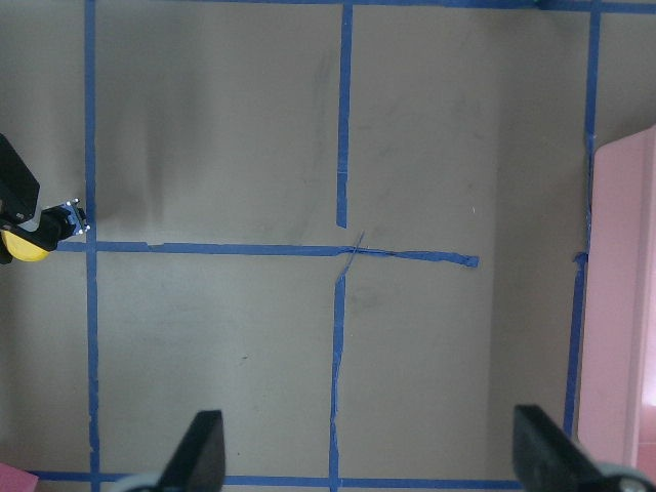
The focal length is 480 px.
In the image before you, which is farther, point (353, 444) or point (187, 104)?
point (353, 444)

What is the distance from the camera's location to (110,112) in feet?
1.466

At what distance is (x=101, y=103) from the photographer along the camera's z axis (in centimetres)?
44.6

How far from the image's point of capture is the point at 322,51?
443 mm

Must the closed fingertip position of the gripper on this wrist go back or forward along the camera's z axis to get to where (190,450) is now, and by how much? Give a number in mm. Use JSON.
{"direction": "back", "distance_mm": 40}

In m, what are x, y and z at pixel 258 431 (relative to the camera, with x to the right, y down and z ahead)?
(-0.070, 0.183, 0.476)

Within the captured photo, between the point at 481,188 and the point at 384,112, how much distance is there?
117 millimetres

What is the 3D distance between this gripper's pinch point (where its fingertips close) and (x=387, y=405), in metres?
0.333

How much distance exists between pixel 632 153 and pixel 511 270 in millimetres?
143

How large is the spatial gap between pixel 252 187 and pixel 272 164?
0.028 meters

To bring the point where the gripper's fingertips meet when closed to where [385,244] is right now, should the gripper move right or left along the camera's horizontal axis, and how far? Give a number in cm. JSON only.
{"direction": "right", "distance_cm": 4.3}

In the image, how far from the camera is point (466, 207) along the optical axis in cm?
45.8

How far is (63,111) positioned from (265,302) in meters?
0.263

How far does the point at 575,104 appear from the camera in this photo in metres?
0.450

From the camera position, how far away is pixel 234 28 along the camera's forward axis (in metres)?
0.441

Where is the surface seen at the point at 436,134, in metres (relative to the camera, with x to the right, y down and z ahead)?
(0.101, -0.107, 0.451)

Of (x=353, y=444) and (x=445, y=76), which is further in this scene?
(x=353, y=444)

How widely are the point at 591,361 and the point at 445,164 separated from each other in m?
0.232

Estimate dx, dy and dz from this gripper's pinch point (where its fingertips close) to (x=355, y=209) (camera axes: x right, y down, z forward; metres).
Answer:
(0.013, -0.094, 0.297)

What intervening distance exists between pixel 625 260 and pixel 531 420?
1.071 ft

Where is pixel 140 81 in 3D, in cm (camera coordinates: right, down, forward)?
(-17.6, -15.6, 44.5)

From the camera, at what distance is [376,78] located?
44.6cm

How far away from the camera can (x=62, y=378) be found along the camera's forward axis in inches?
18.48

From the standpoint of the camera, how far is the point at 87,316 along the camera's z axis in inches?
18.28
